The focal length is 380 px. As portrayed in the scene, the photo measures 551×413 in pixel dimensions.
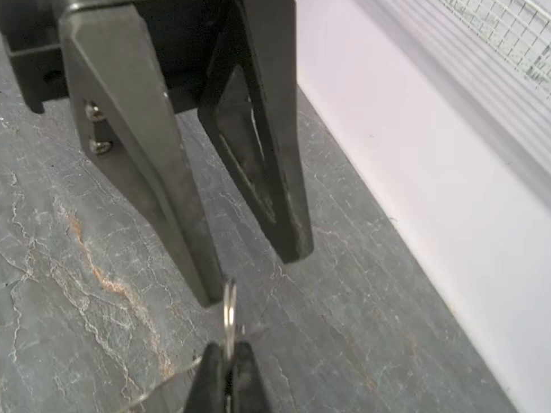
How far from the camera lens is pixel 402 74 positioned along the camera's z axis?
623 mm

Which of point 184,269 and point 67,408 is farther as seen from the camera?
point 67,408

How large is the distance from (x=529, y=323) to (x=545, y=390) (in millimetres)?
70

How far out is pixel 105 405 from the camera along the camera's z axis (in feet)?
0.88

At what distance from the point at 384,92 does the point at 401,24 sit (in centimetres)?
10.4

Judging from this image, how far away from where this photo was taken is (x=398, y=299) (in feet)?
1.71

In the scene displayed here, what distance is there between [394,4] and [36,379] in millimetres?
665

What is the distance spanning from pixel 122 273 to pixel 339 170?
0.39m

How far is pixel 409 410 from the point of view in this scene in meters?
0.43

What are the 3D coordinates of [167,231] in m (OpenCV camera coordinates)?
(-0.035, 0.007, 0.121)

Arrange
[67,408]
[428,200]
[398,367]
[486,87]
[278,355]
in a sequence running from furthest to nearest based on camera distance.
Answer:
[428,200], [486,87], [398,367], [278,355], [67,408]

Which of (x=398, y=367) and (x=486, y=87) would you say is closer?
(x=398, y=367)

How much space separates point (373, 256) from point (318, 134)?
220mm

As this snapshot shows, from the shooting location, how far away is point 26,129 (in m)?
0.34

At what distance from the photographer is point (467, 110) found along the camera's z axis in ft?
1.86

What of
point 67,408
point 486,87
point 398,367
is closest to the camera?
point 67,408

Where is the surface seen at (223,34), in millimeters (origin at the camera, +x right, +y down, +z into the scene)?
(-18, -58, 128)

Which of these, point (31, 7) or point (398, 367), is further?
point (398, 367)

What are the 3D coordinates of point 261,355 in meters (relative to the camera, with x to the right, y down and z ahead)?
(-0.015, 0.121, 0.361)

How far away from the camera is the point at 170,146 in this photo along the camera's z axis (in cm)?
10.1

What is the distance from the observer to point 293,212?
12.1 cm

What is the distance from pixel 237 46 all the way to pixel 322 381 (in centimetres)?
33.4

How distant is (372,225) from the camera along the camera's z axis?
23.00 inches
